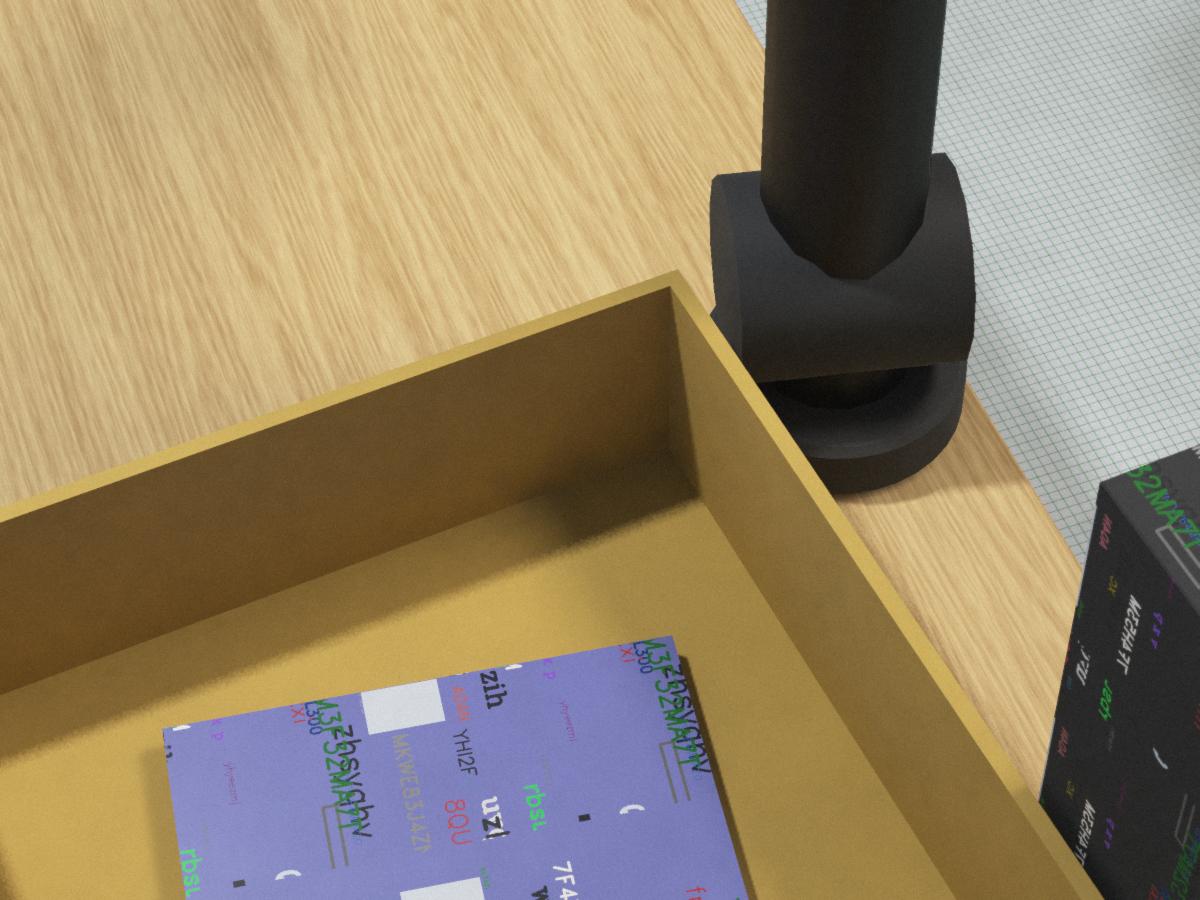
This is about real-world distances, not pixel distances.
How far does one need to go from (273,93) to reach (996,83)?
3.391ft

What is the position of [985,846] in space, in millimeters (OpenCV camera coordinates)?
(161, 165, 1171)

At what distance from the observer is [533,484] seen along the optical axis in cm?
136.8

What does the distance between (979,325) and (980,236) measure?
10.0cm

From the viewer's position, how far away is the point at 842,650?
1.25 m

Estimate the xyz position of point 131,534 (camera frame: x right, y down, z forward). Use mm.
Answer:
(-211, 38, 1263)

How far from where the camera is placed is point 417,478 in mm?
1325

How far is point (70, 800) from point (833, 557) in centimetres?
36.0

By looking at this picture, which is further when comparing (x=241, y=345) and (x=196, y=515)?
(x=241, y=345)

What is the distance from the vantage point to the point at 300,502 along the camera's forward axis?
1300 millimetres

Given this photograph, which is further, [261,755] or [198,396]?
[198,396]

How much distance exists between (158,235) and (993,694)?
515 millimetres

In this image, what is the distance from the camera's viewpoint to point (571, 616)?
132.9 cm

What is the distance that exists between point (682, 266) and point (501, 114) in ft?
0.50

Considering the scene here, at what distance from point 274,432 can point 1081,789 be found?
39.6 cm

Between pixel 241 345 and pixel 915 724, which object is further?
pixel 241 345

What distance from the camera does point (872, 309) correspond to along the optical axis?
130.3cm

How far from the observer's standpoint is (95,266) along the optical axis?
58.43 inches

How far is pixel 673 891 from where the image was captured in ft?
3.98

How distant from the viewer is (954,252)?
1300 mm

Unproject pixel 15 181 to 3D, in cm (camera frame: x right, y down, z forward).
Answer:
(-31.7, -14.6, 152.6)

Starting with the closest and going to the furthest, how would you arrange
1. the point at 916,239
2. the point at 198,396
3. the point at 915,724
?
the point at 915,724 < the point at 916,239 < the point at 198,396

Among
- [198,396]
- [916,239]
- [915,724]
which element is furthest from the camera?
[198,396]
